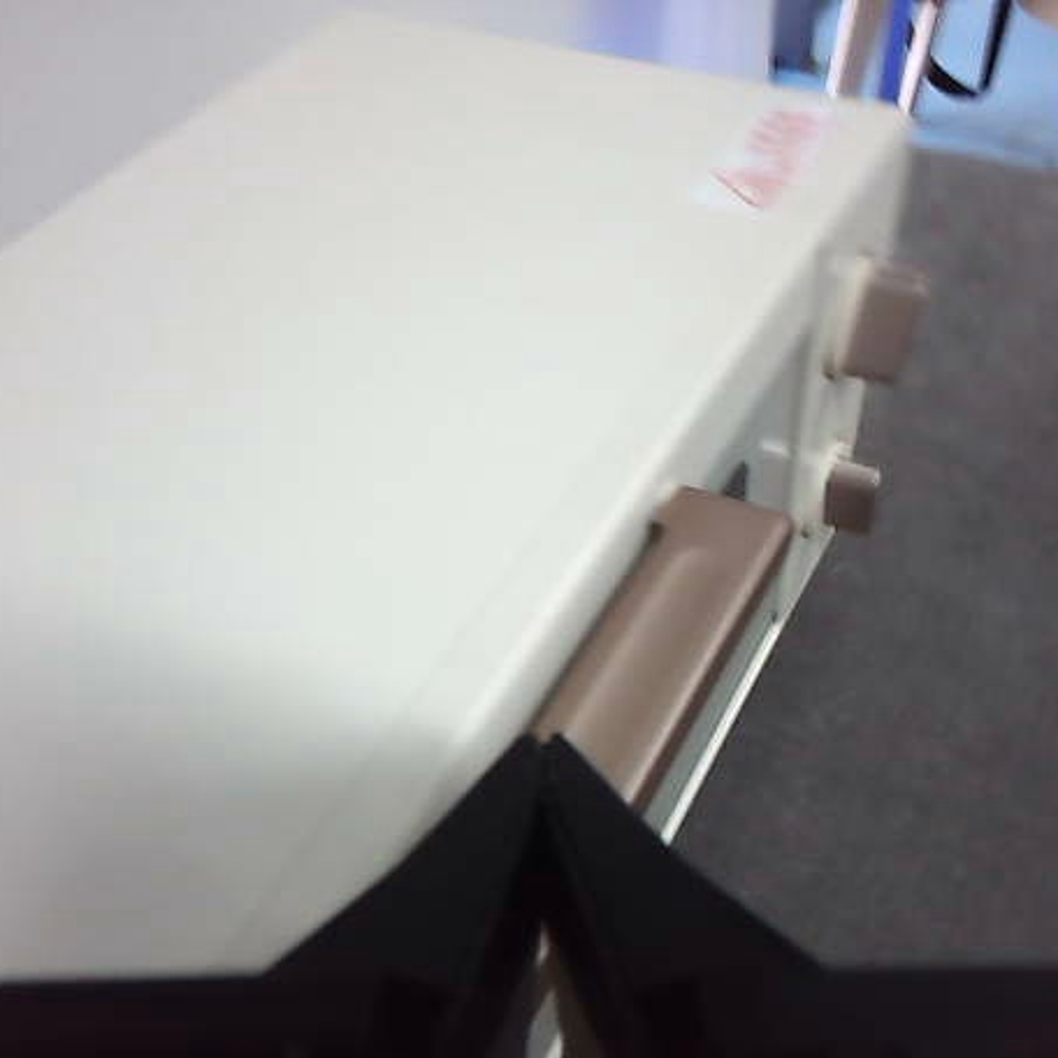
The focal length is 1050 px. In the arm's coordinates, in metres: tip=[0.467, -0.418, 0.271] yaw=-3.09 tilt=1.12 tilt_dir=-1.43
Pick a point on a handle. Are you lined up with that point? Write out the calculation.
Handle: at (671, 627)
Going straight down, the gripper lands at: (600, 959)
Gap right in the image ≈ 0.015 m
Gap up in the image ≈ 0.066 m
Image right, in the arm's axes = (cos(yaw), sin(yaw)) = (cos(-3.09), sin(-3.09)) = (-0.999, -0.052)
Image up, in the arm's axes = (-sin(yaw), cos(yaw)) = (0.052, -0.999)
Move = gap right * image right + gap up * image up = 0.015 * (-0.999, -0.052) + 0.066 * (0.052, -0.999) = (-0.012, -0.067) m
Target = tip + move = (0.467, -0.418) + (-0.012, -0.067) = (0.455, -0.485) m
Length of the move = sqrt((-0.012)^2 + (-0.067)^2) = 0.068 m
Lined up (within 0.02 m)? 0.068 >= 0.02, so no
